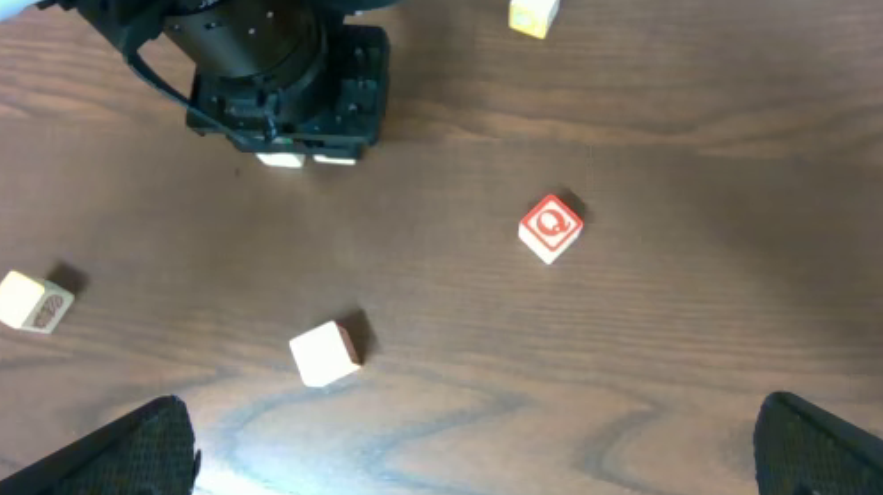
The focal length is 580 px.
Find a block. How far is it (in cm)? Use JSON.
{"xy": [551, 224], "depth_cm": 37.3}
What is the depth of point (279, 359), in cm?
38.8
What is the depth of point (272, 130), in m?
0.29
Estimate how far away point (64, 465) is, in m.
0.07
